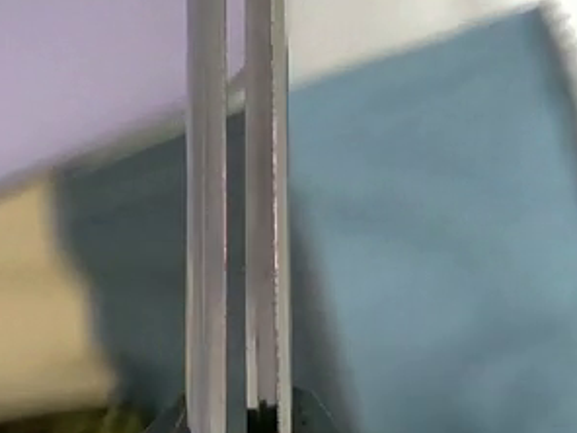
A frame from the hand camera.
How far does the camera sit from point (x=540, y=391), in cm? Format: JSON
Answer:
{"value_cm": 29}
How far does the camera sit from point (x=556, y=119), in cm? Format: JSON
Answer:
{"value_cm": 29}
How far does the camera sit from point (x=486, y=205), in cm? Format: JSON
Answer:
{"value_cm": 29}
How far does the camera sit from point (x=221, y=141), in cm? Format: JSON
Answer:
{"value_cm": 11}
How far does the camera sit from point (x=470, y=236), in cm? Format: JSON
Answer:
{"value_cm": 30}
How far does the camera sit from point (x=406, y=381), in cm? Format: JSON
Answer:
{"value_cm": 31}
